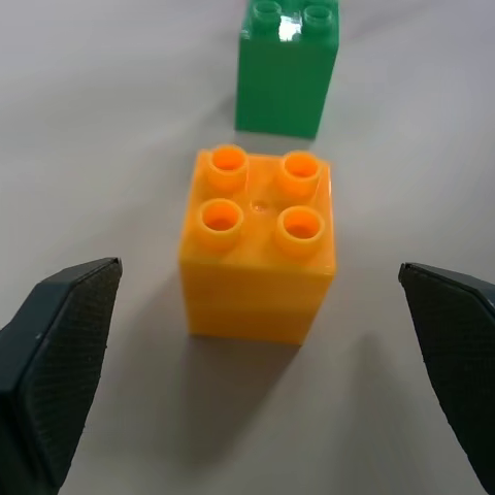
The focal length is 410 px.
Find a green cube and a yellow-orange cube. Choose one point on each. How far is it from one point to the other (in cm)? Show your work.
Green cube: pixel (289, 36), depth ≈ 13.2 cm
Yellow-orange cube: pixel (257, 257), depth ≈ 8.8 cm
Difference in the image plane ≈ 7.3 cm
Depth difference = 13.2 - 8.8 = 4.4 cm
Total distance = √(difference in the image plane² + depth difference²) = √(7.3² + 4.4²) = 8.5 cm
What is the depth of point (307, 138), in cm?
16.1
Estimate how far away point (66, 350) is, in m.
0.067
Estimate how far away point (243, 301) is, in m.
0.098
